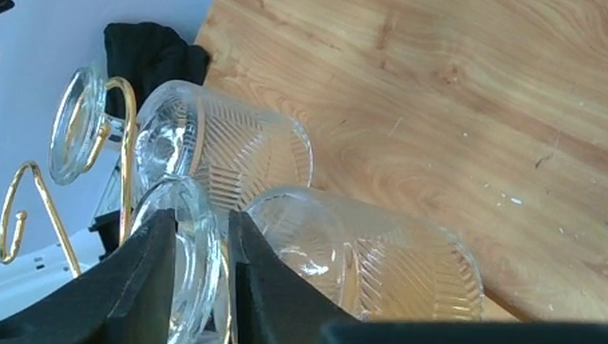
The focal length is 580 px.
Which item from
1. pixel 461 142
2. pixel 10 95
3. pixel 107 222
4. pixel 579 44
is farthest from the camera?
pixel 10 95

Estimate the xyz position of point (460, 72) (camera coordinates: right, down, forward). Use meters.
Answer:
(0.131, -0.085, 0.508)

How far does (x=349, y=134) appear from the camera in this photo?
58.2cm

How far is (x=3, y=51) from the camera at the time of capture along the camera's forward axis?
717 mm

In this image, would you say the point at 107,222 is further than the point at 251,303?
Yes

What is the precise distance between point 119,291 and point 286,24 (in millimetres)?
620

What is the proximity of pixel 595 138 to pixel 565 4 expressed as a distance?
10.7cm

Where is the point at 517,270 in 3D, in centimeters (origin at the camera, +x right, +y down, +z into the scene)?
(15.4, 7.1, 44.9)

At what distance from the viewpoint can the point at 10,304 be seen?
515 mm

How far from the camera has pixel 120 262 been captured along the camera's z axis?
0.102m

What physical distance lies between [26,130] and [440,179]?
595 mm

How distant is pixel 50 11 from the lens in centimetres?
72.9

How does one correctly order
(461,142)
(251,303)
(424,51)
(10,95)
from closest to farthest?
(251,303), (461,142), (424,51), (10,95)

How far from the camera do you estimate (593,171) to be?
42.5 cm

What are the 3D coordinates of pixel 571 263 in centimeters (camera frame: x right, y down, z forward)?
(18.1, 6.2, 42.5)

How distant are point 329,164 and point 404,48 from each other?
0.442ft

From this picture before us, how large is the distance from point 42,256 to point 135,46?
1.120ft

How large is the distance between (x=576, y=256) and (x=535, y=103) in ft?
0.382

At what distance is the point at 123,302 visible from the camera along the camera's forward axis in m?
0.085

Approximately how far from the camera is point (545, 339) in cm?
3.6

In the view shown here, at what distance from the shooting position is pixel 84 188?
894 mm

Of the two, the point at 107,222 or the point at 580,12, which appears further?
the point at 107,222

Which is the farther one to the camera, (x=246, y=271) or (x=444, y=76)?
(x=444, y=76)
